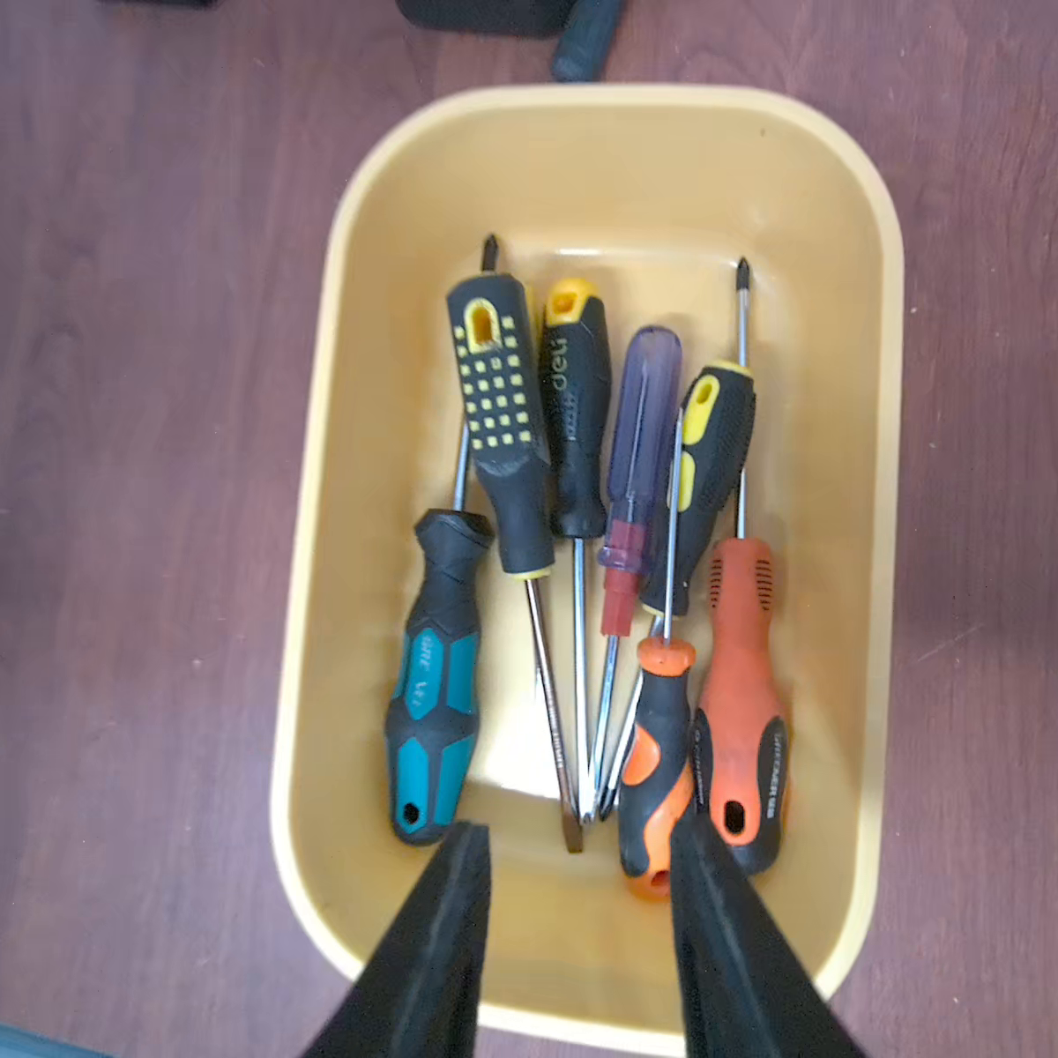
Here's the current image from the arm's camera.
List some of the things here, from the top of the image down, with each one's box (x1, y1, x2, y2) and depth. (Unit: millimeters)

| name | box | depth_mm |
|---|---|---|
| black plastic object | [551, 0, 624, 83] | 235 |
| yellow plastic bin | [271, 86, 904, 1054] | 207 |
| orange black screwdriver | [692, 260, 790, 875] | 188 |
| black plastic object | [448, 273, 555, 577] | 184 |
| black plastic object | [540, 287, 612, 540] | 206 |
| purple transparent screwdriver | [592, 326, 682, 817] | 210 |
| black plastic object | [640, 361, 756, 616] | 197 |
| orange black screwdriver | [619, 416, 695, 899] | 192 |
| black plastic object | [385, 510, 494, 845] | 196 |

